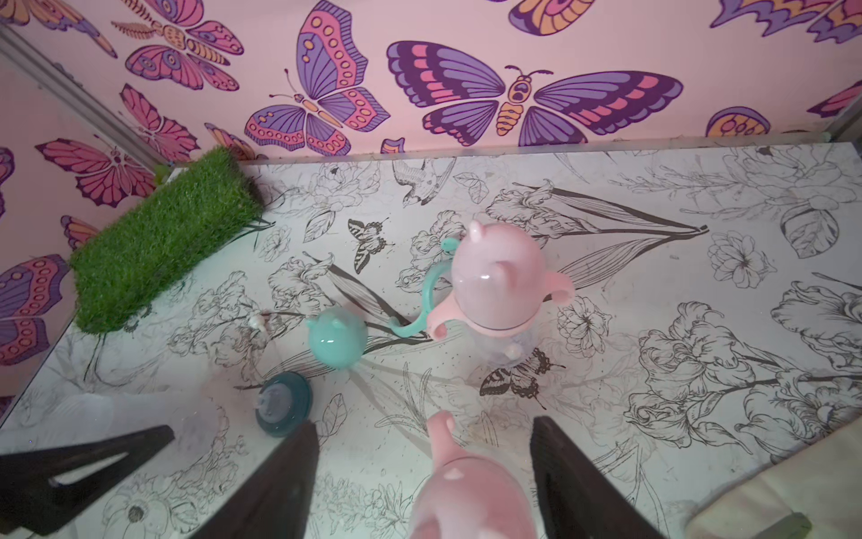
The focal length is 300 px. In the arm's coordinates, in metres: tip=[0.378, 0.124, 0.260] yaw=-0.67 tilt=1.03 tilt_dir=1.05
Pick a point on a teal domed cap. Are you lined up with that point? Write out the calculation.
Teal domed cap: pixel (336, 330)
Spot straight below the gripper: (485, 455)
Offset right in the image ≈ -0.152 m
Offset up in the image ≈ 0.114 m
Image right, in the arm's axes = (cos(yaw), sin(yaw)) = (cos(-0.67), sin(-0.67)) = (0.784, -0.621)
Image up, in the arm's axes = (-sin(yaw), cos(yaw)) = (0.621, 0.784)
Move = offset right × image right + offset up × image up = -0.152 × (0.784, -0.621) + 0.114 × (0.621, 0.784) = (-0.048, 0.184) m
New position = tip + move = (0.378, 0.124) + (-0.048, 0.184) = (0.330, 0.308) m
Distance to move = √((-0.048)² + 0.184²) = 0.190 m
Lined up (within 0.02 m)? 0.190 ≥ 0.02, so no
